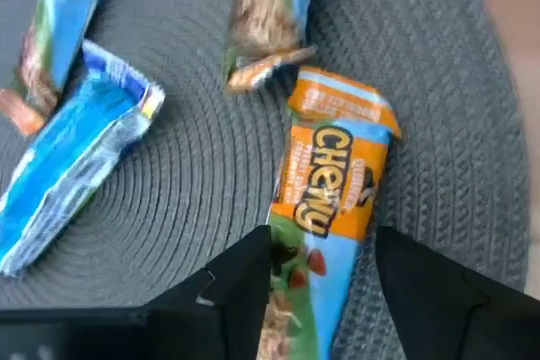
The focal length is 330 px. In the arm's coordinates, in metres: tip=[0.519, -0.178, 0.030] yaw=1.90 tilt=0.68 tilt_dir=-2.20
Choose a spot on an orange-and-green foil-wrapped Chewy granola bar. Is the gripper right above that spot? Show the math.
Orange-and-green foil-wrapped Chewy granola bar: pixel (321, 200)
Spot straight below the gripper: (324, 239)
Error right in the image ≈ 0.002 m
Error up in the image ≈ 0.012 m
Image right, in the arm's axes = (cos(yaw), sin(yaw)) = (cos(1.90), sin(1.90)) = (-0.323, 0.946)
Image up, in the arm's axes = (-sin(yaw), cos(yaw)) = (-0.946, -0.323)
Move = error right × image right + error up × image up = 0.002 × (-0.323, 0.946) + 0.012 × (-0.946, -0.323) = (-0.012, -0.002) m
Goal = tip + move = (0.519, -0.178) + (-0.012, -0.002) = (0.507, -0.180) m
Distance to move = √((-0.012)² + (-0.002)²) = 0.012 m
Lined up (within 0.02 m)? 0.012 < 0.02, so yes
